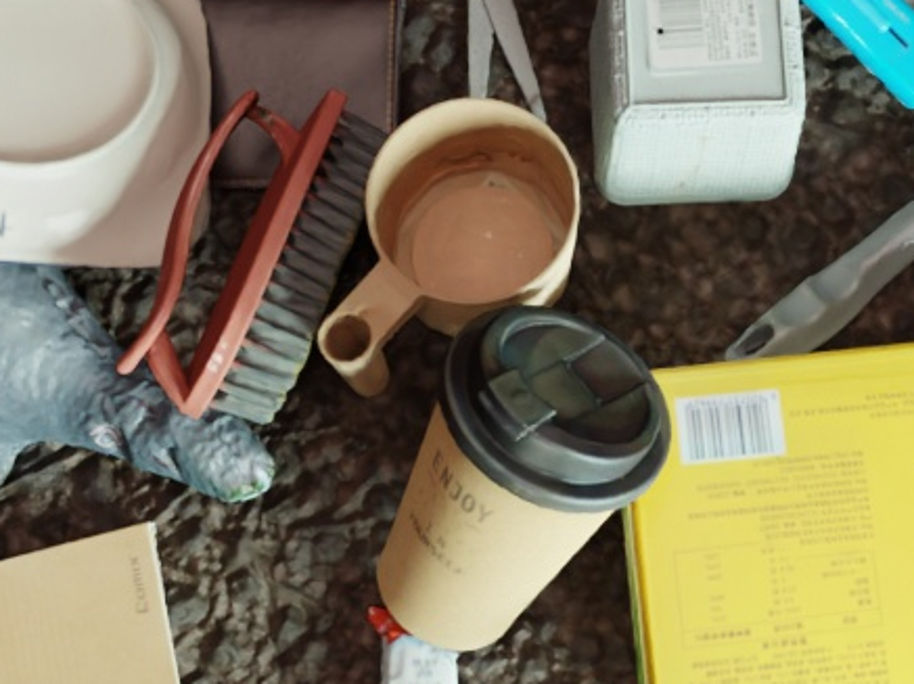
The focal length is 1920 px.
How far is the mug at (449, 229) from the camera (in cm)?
79.3
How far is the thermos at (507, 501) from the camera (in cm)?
74.5
